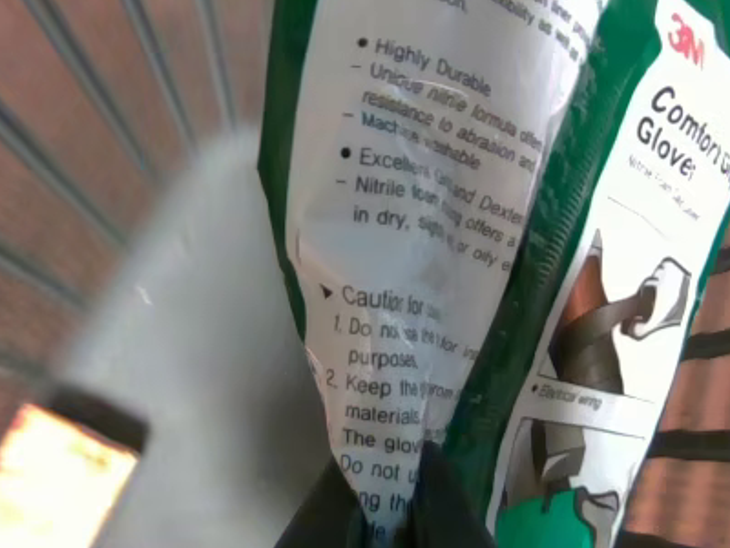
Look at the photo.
depth of the point at [75, 17] = 20.8 cm
depth of the point at [62, 256] = 26.4 cm
depth of the point at [221, 388] = 30.6 cm
depth of the point at [20, 475] = 26.2 cm
depth of the point at [52, 141] = 22.5 cm
depth of the point at [265, 506] = 29.2 cm
